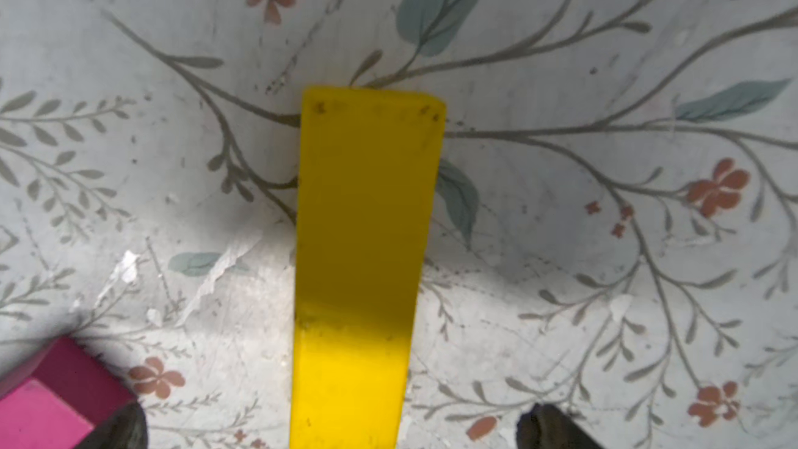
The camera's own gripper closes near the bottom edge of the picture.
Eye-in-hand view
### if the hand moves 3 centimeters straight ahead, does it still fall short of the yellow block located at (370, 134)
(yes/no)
No.

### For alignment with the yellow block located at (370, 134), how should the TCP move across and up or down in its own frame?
0.5 centimeters right, then 6.0 centimeters up.

